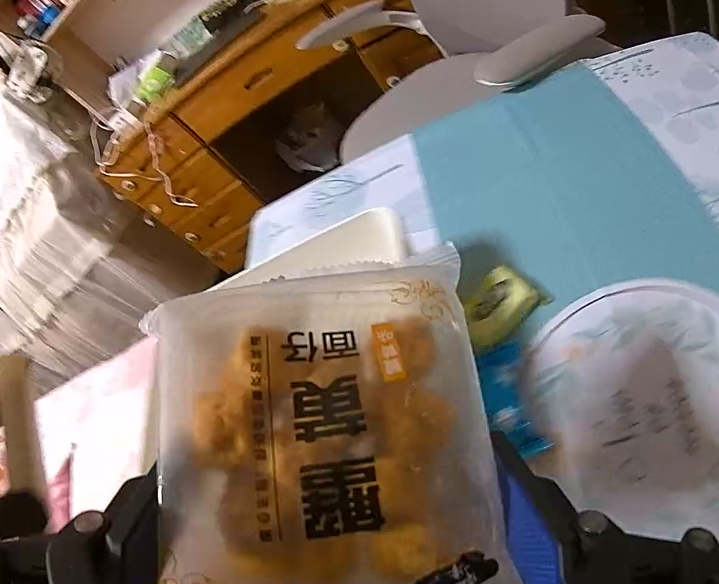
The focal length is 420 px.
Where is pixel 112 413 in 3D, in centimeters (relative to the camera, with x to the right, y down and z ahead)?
(-50.6, 24.3, 73.2)

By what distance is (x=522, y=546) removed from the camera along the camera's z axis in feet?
0.25

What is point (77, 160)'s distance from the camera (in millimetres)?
1126

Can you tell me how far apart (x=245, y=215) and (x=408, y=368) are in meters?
1.31

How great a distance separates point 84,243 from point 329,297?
1394 mm

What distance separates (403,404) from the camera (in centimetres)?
9.7

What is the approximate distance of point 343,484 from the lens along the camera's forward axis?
8.7cm

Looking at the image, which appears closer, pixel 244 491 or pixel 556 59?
pixel 244 491

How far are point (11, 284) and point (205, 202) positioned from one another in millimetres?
897

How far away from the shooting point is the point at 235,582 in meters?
0.07

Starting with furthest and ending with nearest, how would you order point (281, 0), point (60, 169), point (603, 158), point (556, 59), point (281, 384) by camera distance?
point (60, 169), point (281, 0), point (556, 59), point (603, 158), point (281, 384)

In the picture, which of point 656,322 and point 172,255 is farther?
point 172,255

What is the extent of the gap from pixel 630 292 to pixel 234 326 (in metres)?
0.27

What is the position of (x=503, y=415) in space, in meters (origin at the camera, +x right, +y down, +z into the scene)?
(0.089, 0.074, 0.241)

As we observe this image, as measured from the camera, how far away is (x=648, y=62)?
337mm

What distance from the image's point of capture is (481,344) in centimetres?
28.1

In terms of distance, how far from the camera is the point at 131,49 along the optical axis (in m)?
1.24

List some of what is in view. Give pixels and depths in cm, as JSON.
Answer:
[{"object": "desk", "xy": [613, 180], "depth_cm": 30.1}, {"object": "frosted snack pack", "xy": [325, 468], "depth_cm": 8.8}]
